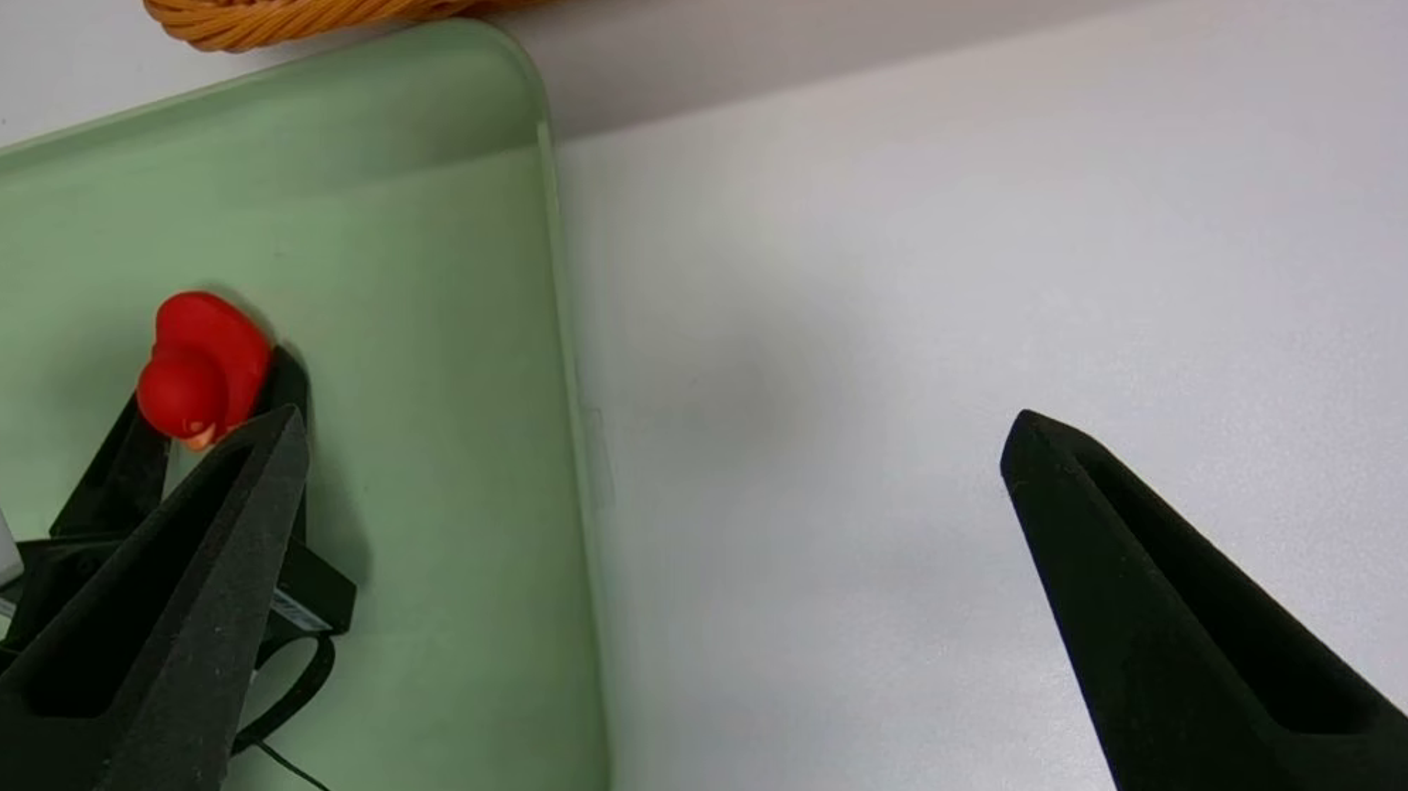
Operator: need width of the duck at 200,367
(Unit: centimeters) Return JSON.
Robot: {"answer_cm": 3.6}
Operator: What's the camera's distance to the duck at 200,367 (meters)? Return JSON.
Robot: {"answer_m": 0.287}
